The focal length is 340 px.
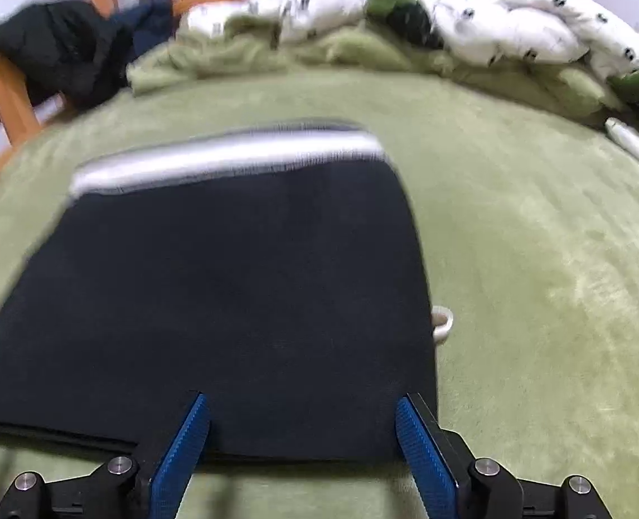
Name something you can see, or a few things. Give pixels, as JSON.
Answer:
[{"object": "rumpled white patterned quilt", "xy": [546, 36]}]

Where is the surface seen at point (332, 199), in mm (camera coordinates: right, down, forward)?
(8, -36, 204)

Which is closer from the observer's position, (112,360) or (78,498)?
(78,498)

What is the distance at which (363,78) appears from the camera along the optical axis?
61.0cm

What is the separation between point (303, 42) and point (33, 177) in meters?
0.628

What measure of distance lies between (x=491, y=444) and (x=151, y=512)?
156mm

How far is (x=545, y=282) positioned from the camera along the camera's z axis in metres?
0.215

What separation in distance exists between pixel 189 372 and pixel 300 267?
0.075 m

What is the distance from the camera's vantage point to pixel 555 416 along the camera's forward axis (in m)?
0.143

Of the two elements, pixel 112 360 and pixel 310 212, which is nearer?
pixel 112 360

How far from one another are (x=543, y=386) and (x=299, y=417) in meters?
0.143

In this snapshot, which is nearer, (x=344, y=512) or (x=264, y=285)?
(x=344, y=512)

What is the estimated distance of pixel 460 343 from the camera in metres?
0.184

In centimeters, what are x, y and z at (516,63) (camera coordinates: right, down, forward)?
(39.4, -41.0, 52.7)

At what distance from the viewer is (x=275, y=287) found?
170mm

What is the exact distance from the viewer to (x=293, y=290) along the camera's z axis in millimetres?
168

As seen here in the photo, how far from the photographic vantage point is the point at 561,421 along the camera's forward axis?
14.0cm

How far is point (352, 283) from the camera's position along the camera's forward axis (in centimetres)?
16.6
